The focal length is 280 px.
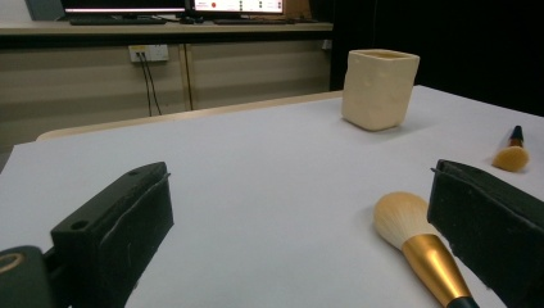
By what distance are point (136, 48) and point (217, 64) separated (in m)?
0.42

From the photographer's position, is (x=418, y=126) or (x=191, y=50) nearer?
(x=418, y=126)

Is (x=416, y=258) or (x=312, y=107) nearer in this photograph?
(x=416, y=258)

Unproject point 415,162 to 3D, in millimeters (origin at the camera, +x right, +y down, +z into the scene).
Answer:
(177, 10, 345)

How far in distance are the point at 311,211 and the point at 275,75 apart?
5.150 ft

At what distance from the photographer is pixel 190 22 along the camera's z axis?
5.016ft

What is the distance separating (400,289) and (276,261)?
0.09 m

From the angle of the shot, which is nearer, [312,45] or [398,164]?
[398,164]

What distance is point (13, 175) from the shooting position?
11.92 inches

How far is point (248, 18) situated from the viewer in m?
1.76

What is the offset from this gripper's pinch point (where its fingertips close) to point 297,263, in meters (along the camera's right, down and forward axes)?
(0.009, 0.073, 0.092)

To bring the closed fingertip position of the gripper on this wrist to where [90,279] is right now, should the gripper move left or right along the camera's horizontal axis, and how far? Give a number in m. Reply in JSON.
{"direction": "left", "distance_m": 0.048}

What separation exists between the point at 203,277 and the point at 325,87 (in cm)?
188.7

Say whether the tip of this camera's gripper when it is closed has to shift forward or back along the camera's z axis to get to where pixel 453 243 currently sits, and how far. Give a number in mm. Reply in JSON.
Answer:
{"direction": "back", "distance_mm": 31}

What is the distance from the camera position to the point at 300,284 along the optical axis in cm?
19.1

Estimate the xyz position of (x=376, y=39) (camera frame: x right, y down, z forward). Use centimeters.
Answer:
(45.5, -50.4, 121.1)

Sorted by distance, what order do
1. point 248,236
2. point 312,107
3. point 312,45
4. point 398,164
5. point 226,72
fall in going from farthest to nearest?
point 312,45
point 226,72
point 312,107
point 398,164
point 248,236

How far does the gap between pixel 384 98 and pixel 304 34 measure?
1.13 m

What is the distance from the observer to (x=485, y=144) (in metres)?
0.40

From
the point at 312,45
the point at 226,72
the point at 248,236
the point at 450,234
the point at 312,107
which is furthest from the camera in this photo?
the point at 312,45

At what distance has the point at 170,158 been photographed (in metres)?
0.34

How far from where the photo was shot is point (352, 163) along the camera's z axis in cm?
33.9

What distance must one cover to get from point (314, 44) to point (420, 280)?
5.758ft

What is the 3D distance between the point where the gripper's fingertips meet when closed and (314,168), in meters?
0.22

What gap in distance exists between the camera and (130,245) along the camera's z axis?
0.07m

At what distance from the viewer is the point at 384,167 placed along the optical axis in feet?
1.09

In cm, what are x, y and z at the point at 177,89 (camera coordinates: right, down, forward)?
(-51.0, -35.1, 149.7)
